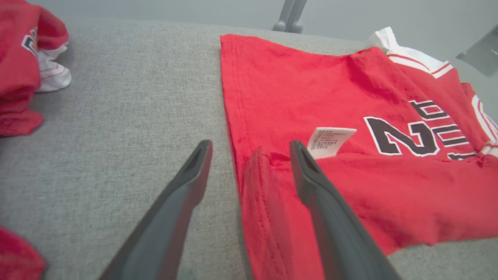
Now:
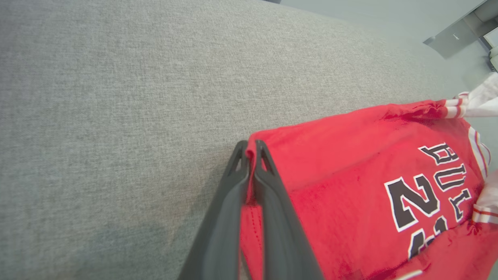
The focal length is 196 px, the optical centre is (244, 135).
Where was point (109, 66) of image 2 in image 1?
[160, 79]
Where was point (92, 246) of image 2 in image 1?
[141, 205]
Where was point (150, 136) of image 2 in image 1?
[189, 127]
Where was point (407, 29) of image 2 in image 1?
[434, 47]
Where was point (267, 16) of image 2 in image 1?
[284, 41]
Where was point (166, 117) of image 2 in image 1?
[201, 114]
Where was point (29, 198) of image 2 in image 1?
[98, 166]
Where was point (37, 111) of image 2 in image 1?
[109, 109]
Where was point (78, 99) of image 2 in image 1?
[137, 101]
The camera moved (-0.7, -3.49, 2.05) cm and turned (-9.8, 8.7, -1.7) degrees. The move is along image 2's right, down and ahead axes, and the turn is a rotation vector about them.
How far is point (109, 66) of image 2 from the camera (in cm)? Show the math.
Match in image 1: (160, 79)
Lens distortion: small
With the camera's turn undone = (160, 79) rotated by (9.8, -8.7, 1.7) degrees = (117, 30)
Parallax in y = 30 − 66 = -36 px
Pixels from centre = 30 − 135 = -105 px
Depth = (focal length × move down − pixels from centre × move ahead) ÷ parallax = (196 × (-3.49) − (-105) × 2.05) ÷ (-36) = (-684.04 − (-215.25)) ÷ (-36) = -468.79 ÷ (-36) = 13.0 cm
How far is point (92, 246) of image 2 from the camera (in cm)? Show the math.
Match in image 1: (141, 205)
Lens distortion: too large to triangulate
Depth ≈ 9.5 cm
